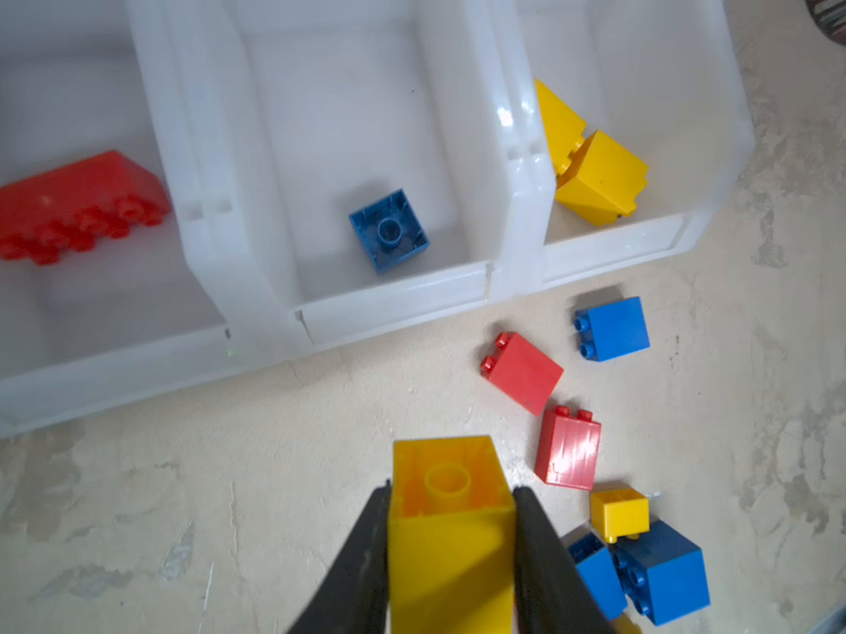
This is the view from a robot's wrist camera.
Could you tell me the width of the blue lego seen at <385, 223> in inches? Return JSON. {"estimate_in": 1.3}
How far is the yellow brick seen at <451, 522> from me, looking through this camera in inches? Return JSON. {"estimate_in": 3.0}
Calculate the distance from the blue brick seen at <660, 562> to the yellow brick seen at <451, 522>. Measure in inches. Return JSON. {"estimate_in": 7.9}
Report the depth value at the blue brick seen at <660, 562>. Measure in inches. Return JSON. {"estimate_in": 8.1}
